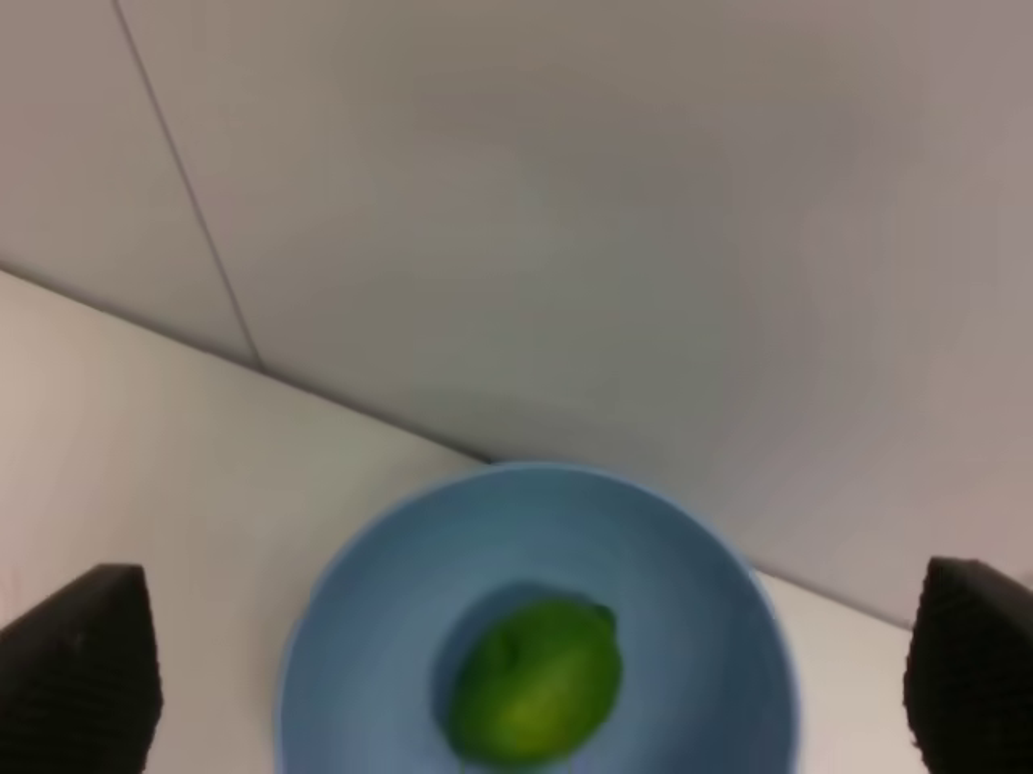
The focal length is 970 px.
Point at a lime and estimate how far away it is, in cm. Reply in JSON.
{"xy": [539, 681], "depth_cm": 37.5}
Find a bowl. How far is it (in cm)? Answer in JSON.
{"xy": [504, 536], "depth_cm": 42.2}
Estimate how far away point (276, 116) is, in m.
0.342
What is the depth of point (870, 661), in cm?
45.5
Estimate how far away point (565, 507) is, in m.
0.410
